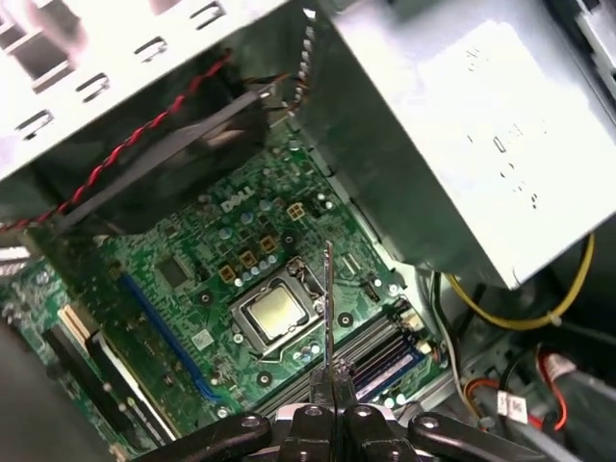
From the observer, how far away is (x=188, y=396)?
0.808 ft

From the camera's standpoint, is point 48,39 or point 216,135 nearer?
point 48,39

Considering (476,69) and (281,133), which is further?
(281,133)

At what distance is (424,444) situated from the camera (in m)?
0.100

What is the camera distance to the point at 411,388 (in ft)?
0.974

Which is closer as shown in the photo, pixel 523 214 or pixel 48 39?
pixel 48 39

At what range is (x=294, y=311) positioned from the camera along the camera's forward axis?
281 millimetres

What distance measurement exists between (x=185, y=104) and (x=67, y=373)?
237mm

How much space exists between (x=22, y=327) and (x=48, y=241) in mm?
101

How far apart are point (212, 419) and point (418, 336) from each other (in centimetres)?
16.5

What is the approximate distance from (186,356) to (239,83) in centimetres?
20.2

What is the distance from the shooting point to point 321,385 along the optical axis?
141 mm

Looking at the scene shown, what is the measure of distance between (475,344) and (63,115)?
1.034 ft

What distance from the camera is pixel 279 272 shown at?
0.921ft

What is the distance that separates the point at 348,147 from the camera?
22.4 cm

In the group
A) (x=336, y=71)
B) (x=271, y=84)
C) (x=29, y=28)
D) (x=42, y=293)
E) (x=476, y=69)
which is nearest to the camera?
(x=29, y=28)

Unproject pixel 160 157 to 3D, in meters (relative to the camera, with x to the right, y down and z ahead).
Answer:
(-0.053, -0.029, 0.138)

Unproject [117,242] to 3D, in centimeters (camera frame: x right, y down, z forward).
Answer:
(-13.7, 0.4, 27.5)

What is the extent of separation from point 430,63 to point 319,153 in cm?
15.1

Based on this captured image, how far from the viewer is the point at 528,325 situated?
9.65 inches

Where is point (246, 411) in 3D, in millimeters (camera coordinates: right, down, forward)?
(-45, 132, 285)

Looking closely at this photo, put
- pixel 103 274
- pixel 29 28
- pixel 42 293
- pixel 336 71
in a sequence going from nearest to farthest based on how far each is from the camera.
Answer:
1. pixel 29 28
2. pixel 336 71
3. pixel 103 274
4. pixel 42 293

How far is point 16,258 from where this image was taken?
23.7 cm
